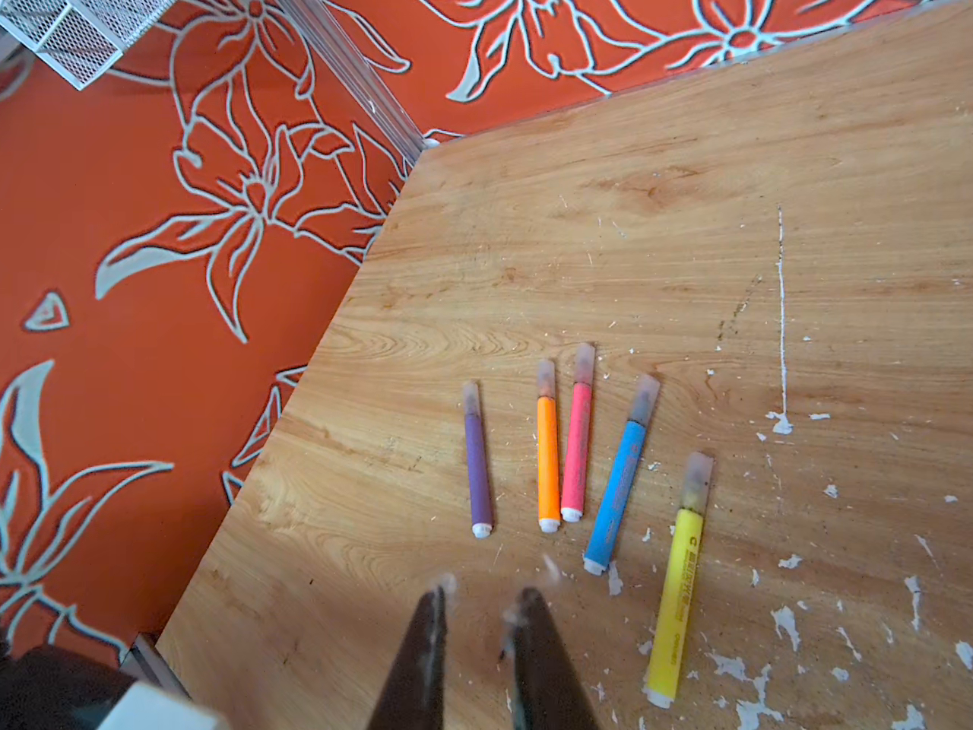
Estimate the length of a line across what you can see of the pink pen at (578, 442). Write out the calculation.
Physical span ≈ 13.4 cm
Edges: (571, 520), (587, 343)
Span in the image = sqrt((587 - 571)^2 + (520 - 343)^2) = 178 px
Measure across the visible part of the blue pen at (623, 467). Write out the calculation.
Physical span ≈ 13.5 cm
Edges: (592, 574), (650, 376)
Span in the image = sqrt((650 - 592)^2 + (574 - 376)^2) = 206 px
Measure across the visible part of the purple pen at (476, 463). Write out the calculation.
Physical span ≈ 13.8 cm
Edges: (469, 382), (484, 538)
Span in the image = sqrt((484 - 469)^2 + (538 - 382)^2) = 157 px
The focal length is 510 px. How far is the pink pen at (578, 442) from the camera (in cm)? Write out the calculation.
Distance = focal length * physical span / span in the image = 510 * 13.4 / 178 = 38.4 cm
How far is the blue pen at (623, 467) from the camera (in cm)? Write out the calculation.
Distance = focal length * physical span / span in the image = 510 * 13.5 / 206 = 33.4 cm
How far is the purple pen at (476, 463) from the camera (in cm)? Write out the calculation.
Distance = focal length * physical span / span in the image = 510 * 13.8 / 157 = 44.8 cm
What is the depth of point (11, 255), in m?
0.501
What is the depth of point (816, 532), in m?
0.284
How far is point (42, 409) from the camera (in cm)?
52.2
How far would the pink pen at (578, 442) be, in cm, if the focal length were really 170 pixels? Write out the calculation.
Distance = focal length * physical span / span in the image = 170 * 13.4 / 178 = 12.8 cm
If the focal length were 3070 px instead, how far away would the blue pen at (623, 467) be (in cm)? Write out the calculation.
Distance = focal length * physical span / span in the image = 3070 * 13.5 / 206 = 201.2 cm
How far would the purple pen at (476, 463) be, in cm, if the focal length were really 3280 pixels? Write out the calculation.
Distance = focal length * physical span / span in the image = 3280 * 13.8 / 157 = 288.3 cm
